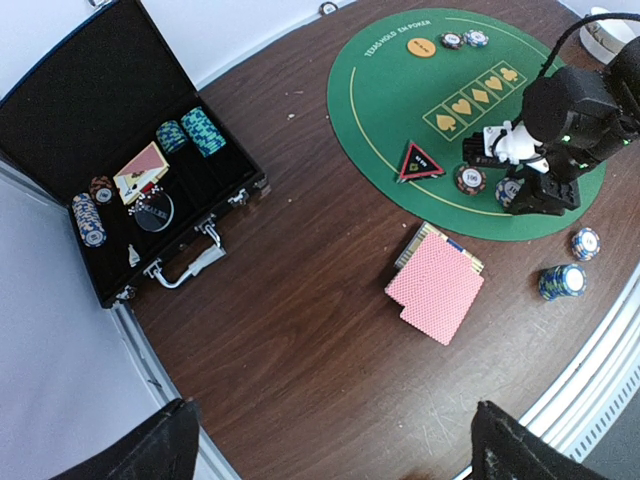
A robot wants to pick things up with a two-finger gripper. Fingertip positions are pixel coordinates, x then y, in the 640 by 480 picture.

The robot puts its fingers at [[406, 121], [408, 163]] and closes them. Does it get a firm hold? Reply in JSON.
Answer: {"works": false, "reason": "finger_hits_object"}

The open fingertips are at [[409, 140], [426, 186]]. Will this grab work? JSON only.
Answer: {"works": true}

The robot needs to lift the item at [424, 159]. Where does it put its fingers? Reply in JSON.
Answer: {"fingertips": [[405, 146], [433, 183]]}

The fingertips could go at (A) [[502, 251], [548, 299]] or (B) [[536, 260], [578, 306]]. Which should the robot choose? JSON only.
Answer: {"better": "B", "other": "finger_hits_object"}

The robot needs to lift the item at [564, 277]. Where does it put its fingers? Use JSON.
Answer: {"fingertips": [[557, 261], [560, 307]]}

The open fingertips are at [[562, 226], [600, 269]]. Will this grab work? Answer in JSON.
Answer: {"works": true}

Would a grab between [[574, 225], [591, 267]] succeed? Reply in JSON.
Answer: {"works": true}

